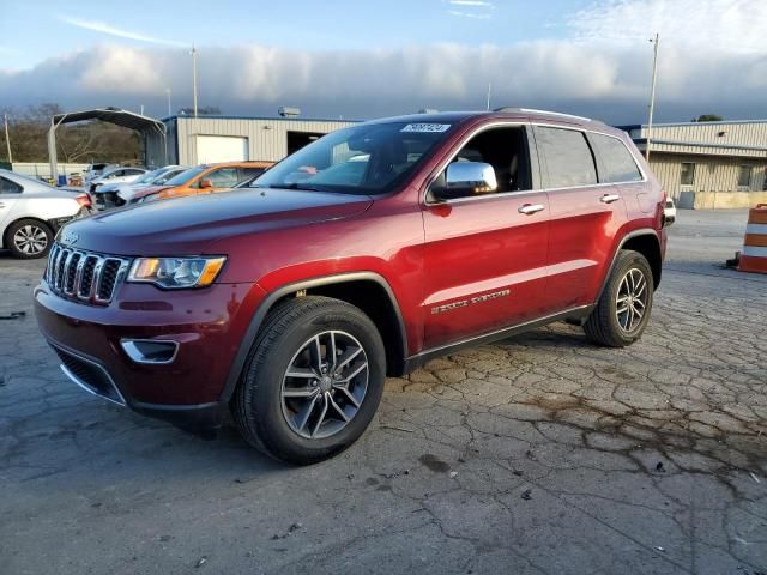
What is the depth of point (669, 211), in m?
5.625
